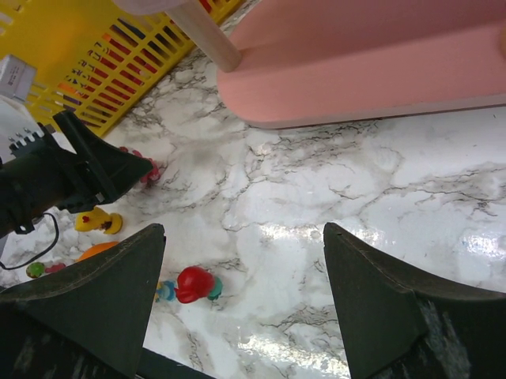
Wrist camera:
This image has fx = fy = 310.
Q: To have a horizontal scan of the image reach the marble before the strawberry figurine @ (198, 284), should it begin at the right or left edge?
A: right
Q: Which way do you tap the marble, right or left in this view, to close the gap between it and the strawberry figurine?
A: left
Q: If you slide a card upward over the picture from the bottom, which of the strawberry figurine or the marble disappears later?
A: the marble
